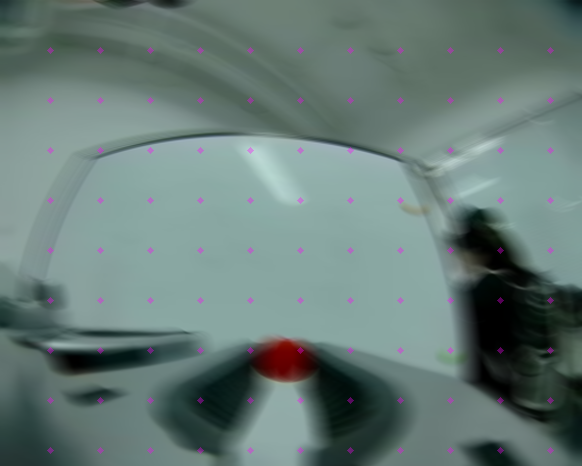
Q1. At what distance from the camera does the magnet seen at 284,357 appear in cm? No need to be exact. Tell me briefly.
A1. I'd say 9 cm.

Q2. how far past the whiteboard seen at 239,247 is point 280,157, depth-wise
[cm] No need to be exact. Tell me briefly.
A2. Approximately 13 cm.

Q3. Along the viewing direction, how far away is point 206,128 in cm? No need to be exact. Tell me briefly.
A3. Close to 132 cm.

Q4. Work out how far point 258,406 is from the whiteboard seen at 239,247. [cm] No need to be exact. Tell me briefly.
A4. I'd say 27 cm.

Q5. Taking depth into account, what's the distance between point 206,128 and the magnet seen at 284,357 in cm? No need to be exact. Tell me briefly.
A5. roughly 175 cm

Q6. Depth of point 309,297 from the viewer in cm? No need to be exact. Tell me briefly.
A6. It's about 28 cm away.

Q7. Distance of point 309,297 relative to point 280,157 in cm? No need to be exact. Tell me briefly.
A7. Somewhere around 35 cm.

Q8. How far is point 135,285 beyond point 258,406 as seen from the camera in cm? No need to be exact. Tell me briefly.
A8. 5 cm.

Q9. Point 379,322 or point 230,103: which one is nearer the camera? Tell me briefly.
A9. Point 379,322, by the look of it.

